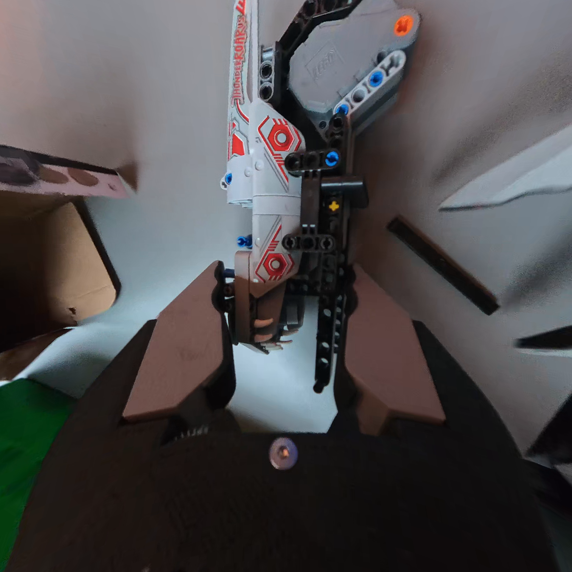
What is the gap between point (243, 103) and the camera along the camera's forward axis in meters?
0.11

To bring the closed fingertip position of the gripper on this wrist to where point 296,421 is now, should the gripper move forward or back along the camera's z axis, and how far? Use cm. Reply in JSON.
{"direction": "forward", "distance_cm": 4.8}

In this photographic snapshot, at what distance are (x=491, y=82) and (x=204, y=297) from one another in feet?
0.62

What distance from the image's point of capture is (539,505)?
0.24 metres

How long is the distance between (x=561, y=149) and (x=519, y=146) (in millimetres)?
67

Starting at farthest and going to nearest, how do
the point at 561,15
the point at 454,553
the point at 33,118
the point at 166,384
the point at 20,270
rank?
the point at 20,270
the point at 33,118
the point at 561,15
the point at 166,384
the point at 454,553

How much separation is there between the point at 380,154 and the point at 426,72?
0.04m

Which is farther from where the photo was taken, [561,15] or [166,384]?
[561,15]

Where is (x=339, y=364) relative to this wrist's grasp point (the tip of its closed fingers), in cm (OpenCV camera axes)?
(1.7, 3.9, -7.8)

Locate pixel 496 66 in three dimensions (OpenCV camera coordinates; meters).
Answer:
(0.112, -0.117, 0.128)

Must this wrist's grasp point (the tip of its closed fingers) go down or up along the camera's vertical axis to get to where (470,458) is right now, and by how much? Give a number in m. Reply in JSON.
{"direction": "down", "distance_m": 0.053}

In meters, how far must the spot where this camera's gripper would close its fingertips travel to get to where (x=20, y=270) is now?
0.22

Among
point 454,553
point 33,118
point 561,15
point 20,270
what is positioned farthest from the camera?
point 20,270

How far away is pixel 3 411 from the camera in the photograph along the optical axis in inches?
7.30

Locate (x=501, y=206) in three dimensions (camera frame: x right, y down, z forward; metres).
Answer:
(0.129, -0.048, 0.144)

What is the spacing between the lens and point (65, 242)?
0.18 metres

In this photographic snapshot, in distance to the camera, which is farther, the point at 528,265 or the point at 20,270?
the point at 20,270

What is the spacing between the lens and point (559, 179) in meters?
0.09

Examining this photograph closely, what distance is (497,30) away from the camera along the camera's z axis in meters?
0.12

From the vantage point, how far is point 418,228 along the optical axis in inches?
6.02

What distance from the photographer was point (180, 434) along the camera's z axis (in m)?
0.06

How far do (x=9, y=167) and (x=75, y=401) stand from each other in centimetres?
20.4

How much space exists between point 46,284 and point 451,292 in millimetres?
306

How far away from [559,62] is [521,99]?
2.1 centimetres

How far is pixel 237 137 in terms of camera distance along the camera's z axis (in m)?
0.11

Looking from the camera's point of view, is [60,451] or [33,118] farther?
[33,118]

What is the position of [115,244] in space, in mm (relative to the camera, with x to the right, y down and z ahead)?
(-129, -31, 182)
